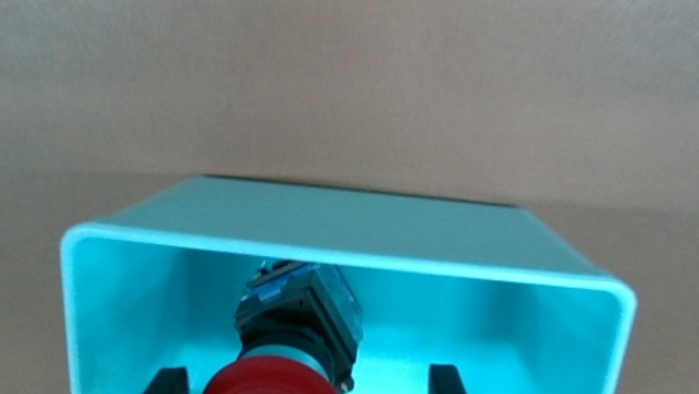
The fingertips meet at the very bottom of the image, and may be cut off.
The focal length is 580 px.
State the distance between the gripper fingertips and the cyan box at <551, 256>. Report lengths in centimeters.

approximately 7.7 centimeters

